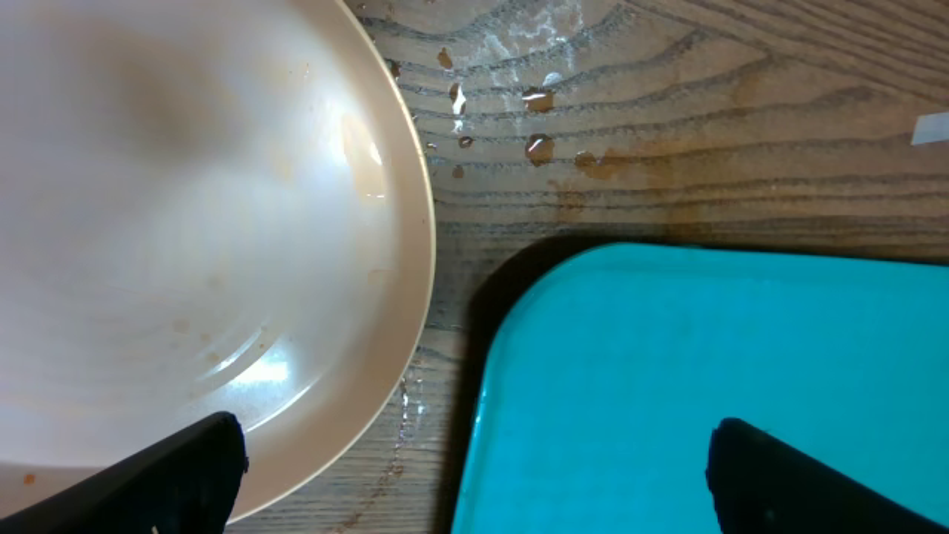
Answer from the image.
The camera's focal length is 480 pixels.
### Ignoring left-right and up-down, how far ahead of the fingers along the gripper's pointing direction is the plate @ (218, 238)? No need to be exact.
0.07 m in the pointing direction.

### Operator question: how far should I jog the arm left/right and up/down to center on the plate @ (218, 238)? No need to be exact.
Needs 0.08 m to the left and 0.02 m up to point at the plate @ (218, 238).

